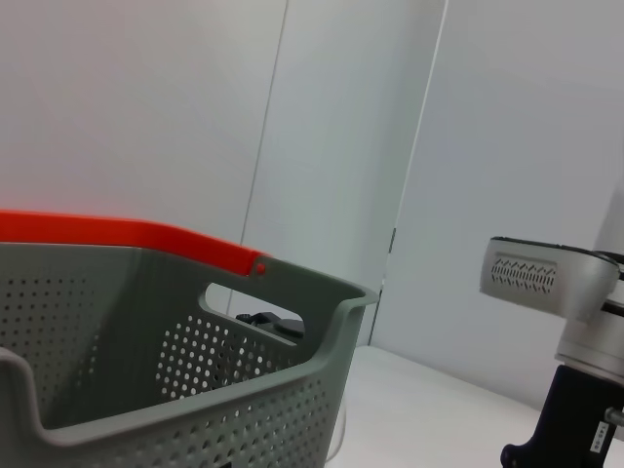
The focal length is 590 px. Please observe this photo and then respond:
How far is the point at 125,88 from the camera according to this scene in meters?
0.511

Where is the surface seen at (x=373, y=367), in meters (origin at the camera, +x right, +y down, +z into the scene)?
(0.105, 0.200, 0.920)

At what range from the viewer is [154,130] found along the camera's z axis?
1.792 feet

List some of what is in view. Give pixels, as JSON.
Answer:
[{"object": "grey-green storage bin", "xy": [195, 391]}]

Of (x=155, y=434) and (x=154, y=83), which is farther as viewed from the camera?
(x=154, y=83)

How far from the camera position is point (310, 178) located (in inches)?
30.41

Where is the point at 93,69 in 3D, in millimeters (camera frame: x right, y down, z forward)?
(-171, -136, 483)

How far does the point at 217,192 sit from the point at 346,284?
0.242m

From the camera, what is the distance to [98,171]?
51.0cm

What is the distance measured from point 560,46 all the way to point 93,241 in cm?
73.7

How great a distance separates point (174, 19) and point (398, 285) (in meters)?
0.616

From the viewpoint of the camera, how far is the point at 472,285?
0.950 m

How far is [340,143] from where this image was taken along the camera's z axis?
0.813 m

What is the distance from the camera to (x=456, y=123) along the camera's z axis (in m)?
0.967

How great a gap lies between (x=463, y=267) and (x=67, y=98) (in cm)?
67.4

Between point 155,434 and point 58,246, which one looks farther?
point 58,246

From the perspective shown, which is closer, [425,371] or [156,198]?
[156,198]

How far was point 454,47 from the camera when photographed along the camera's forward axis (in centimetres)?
97.1
